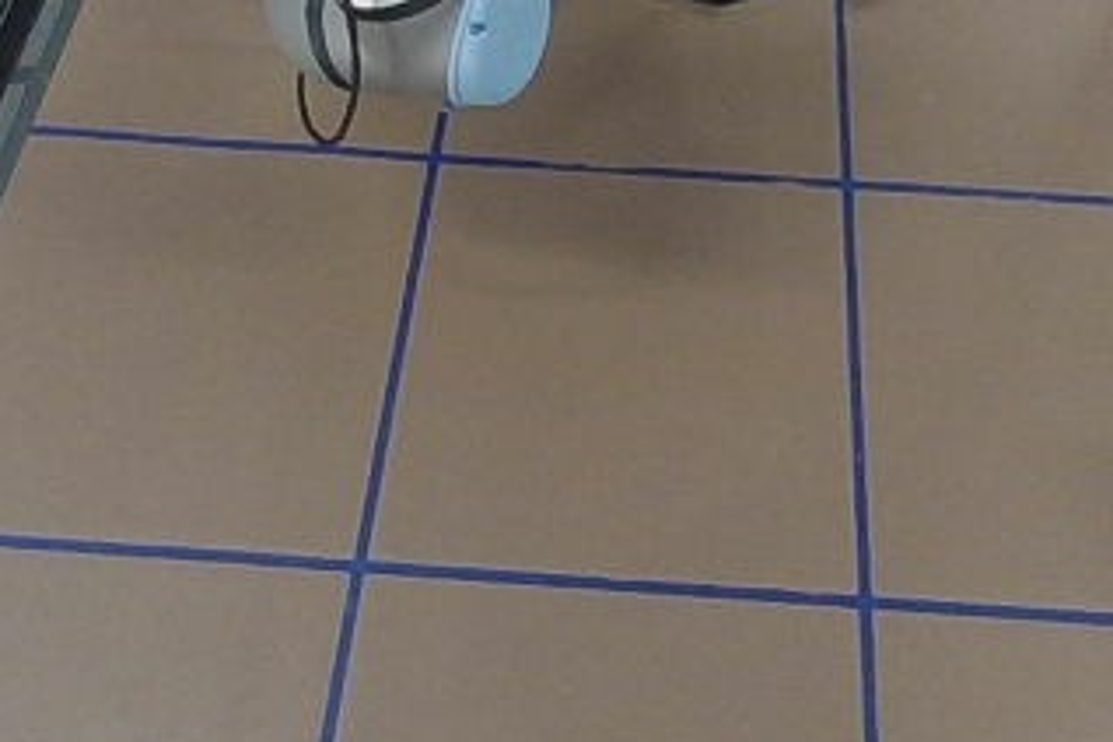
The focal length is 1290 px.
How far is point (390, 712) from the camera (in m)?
0.961
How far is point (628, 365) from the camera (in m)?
1.125
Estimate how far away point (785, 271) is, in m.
1.186
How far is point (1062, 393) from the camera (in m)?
1.115
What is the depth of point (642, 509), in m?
1.052
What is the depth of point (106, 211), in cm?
121.9
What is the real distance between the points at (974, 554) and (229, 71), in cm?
84.6
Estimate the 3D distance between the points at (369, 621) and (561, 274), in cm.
34.5
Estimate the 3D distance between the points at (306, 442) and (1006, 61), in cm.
79.0
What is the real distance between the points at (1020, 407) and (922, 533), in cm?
15.1
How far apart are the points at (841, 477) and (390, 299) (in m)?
0.426
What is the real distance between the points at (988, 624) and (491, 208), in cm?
56.3
